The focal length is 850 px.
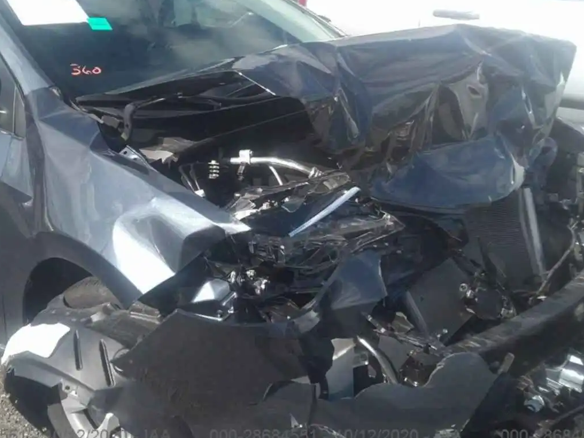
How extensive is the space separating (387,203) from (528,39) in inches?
50.0

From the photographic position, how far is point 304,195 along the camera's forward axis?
2.74m

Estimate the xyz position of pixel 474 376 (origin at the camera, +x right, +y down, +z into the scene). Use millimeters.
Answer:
(434, 380, 2096)

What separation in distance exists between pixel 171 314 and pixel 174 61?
1338 mm

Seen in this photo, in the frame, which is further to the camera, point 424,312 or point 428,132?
point 428,132

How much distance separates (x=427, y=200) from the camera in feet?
8.02

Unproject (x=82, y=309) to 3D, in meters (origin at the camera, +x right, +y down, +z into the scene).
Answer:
(-0.63, 0.27, 2.50)

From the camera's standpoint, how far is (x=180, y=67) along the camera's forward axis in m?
3.16

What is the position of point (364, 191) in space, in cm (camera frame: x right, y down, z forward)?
(21, -8, 254)

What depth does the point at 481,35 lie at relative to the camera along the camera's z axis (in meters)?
3.32

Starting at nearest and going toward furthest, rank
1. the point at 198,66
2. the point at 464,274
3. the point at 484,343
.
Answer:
the point at 484,343
the point at 464,274
the point at 198,66

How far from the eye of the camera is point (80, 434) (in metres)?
2.68

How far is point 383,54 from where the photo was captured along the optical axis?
118 inches

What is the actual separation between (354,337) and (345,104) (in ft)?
2.64

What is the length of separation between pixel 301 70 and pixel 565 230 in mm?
1119

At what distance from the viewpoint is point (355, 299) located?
2.15 m

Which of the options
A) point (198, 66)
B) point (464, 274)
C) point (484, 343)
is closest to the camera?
point (484, 343)

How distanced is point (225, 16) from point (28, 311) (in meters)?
1.59

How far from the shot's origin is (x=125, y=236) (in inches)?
91.5

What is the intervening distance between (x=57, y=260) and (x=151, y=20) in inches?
46.5

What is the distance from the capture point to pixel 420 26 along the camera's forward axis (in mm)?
5615

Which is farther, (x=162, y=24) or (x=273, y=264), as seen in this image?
(x=162, y=24)

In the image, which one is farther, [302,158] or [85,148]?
[302,158]
